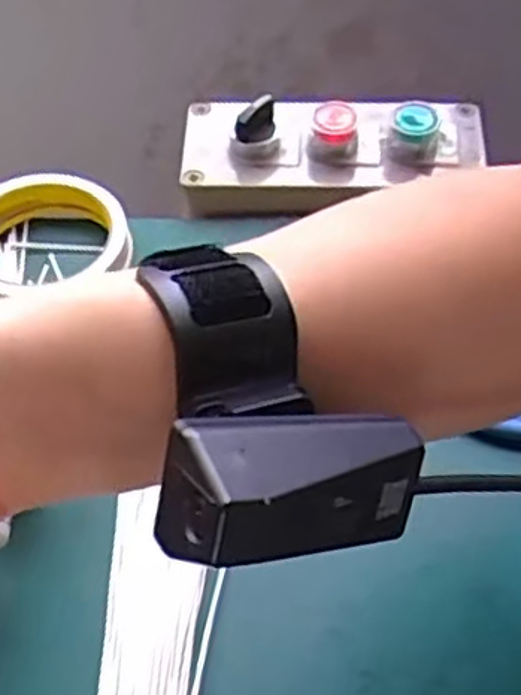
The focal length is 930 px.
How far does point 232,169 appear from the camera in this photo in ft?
1.790

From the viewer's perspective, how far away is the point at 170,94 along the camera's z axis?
1.215 m

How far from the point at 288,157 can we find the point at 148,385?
33.9 centimetres

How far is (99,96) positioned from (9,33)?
13.8cm

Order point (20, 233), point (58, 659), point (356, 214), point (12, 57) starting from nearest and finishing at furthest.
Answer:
point (356, 214) < point (58, 659) < point (20, 233) < point (12, 57)

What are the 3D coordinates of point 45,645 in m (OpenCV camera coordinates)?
(-0.091, 0.126, 0.382)

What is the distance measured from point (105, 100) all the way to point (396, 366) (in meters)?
1.057

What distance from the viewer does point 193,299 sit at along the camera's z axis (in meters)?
0.237

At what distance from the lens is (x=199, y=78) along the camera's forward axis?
46.89 inches

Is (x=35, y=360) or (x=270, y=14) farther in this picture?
(x=270, y=14)

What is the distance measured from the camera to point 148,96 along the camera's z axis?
122.5 centimetres

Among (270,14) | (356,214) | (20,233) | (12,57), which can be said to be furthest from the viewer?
(12,57)

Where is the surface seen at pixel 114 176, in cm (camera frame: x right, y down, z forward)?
(-21.5, -25.0, 136.8)

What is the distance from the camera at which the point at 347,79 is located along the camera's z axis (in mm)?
1270

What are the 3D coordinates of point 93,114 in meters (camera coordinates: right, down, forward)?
(-0.228, -0.317, 1.270)

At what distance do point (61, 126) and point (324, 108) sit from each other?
84.0 cm

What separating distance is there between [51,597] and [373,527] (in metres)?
0.198

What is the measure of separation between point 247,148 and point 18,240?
0.464 feet

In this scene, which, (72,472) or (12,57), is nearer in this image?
(72,472)

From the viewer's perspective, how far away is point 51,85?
122.6 cm

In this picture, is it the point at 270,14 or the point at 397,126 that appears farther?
the point at 270,14

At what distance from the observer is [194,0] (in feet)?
3.452

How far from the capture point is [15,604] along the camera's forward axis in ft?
1.257
